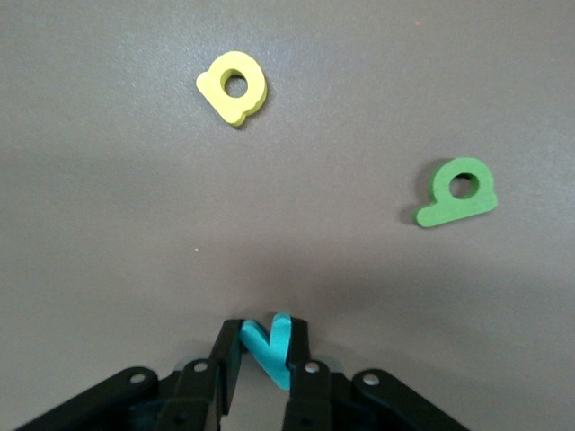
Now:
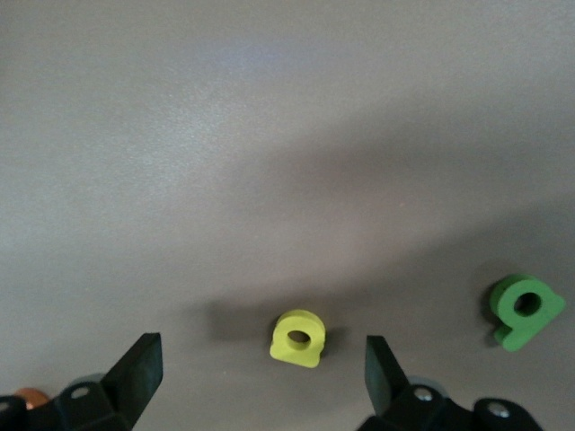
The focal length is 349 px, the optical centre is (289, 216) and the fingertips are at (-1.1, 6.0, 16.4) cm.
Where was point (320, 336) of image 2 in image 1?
[257, 93]
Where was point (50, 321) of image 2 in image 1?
out of view
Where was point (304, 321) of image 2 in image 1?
[249, 63]
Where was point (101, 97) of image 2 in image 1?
out of view
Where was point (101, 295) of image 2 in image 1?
out of view
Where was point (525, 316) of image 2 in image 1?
[454, 196]
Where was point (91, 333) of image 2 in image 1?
out of view
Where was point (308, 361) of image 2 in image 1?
[229, 113]
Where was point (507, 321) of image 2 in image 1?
[436, 190]
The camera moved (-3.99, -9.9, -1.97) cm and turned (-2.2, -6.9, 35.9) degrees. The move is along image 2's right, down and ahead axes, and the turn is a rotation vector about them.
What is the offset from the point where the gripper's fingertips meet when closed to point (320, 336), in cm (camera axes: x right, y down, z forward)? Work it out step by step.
Same point in image 1: (257, 93)
Lens distortion: small
With the camera's turn undone = (257, 93) rotated by (2.2, 6.9, -35.9) degrees = (227, 110)
Parallax in y = 110 - 336 = -226 px
Pixels from centre = 110 - 216 = -106 px
Depth = (focal length * move down - pixels from centre * move ahead) / parallax = (349 * (-9.9) - (-106) * (-1.97)) / (-226) = (-3455.1 - 208.82) / (-226) = -3663.92 / (-226) = 16.2 cm
Right of the camera = (x - centre x) * depth / focal length = (320 - 289) * 16.2 / 349 = 1.4 cm
Down from the camera = (y - centre y) * depth / focal length = (336 - 216) * 16.2 / 349 = 5.6 cm
Offset = (right, down, depth) - fingertips = (1.4, 5.6, 16.2) - (-1.1, 6.0, 16.4) = (2.5, -0.4, -0.2) cm
Between the fingers? maybe
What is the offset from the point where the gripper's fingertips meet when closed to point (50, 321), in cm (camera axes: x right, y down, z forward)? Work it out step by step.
Same point in image 1: out of view, so can't triangulate
Depth ≈ 18.4 cm
Right of the camera ≈ -12.8 cm
Down from the camera ≈ 5.6 cm
Offset = (right, down, depth) - fingertips = (-12.8, 5.6, 18.4) - (-1.1, 6.0, 16.4) = (-11.7, -0.4, 2.0) cm
Between the fingers? no
